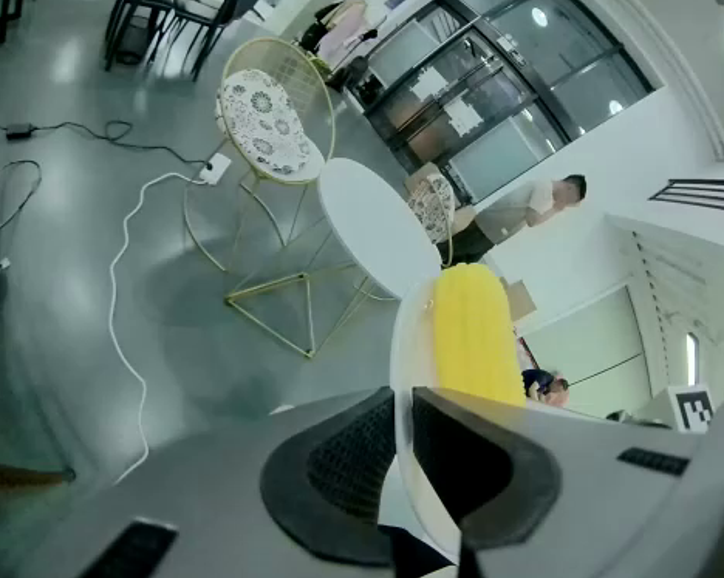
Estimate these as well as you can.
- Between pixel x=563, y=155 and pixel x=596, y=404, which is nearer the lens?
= pixel x=563, y=155
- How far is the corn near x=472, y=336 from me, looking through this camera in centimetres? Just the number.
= 12
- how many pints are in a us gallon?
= there are 8 pints in a us gallon.
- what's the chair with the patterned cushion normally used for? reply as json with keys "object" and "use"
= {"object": "chair", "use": "sitting on"}
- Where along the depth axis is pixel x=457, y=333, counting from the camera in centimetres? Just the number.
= 12
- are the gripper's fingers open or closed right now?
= they look closed, or nearly so, around the thin edge of a white object.
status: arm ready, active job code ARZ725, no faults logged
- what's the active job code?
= the active job code is ARZ725.
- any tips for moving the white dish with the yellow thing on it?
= keep it level and move slowly so the yellow thing doesn't roll or slide off.
